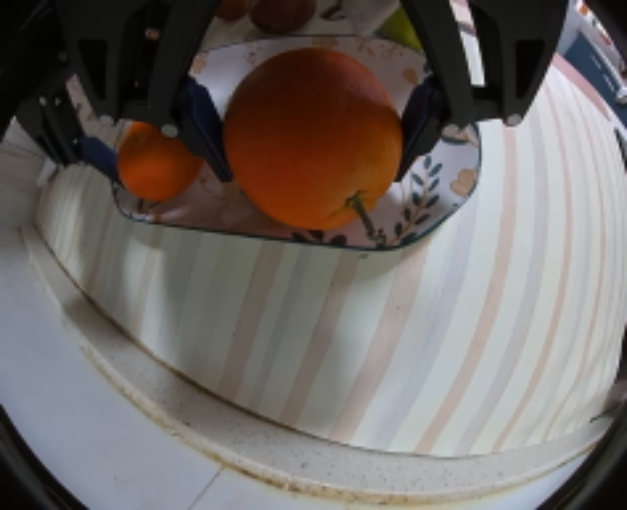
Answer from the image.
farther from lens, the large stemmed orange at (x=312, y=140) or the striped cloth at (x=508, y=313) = The striped cloth.
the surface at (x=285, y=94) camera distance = 3 in.
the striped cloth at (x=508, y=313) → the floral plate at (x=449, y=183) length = 4 in.
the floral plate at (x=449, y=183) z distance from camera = 4 in.
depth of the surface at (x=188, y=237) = 6 in.
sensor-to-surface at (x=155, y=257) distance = 6 in.
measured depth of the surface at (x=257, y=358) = 5 in.
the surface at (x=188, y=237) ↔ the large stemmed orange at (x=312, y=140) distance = 5 in.
